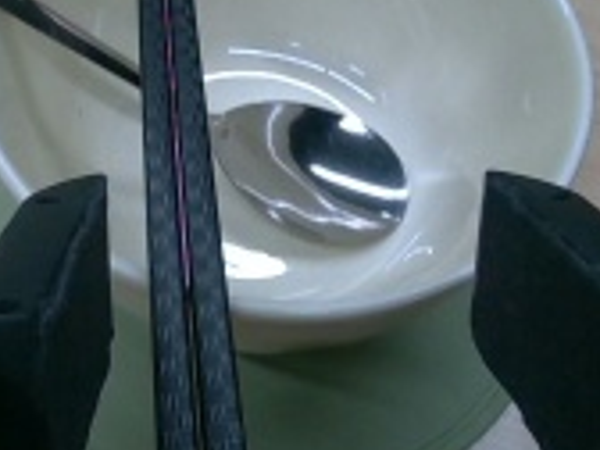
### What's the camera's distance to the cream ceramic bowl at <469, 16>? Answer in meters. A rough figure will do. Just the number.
0.18

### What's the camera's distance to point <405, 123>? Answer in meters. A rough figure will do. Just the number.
0.20

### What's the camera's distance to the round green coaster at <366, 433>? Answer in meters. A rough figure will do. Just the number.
0.18

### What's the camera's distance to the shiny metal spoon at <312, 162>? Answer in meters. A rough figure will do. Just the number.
0.18

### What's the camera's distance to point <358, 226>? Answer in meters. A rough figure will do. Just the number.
0.18

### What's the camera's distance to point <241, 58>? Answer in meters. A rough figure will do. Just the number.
0.20

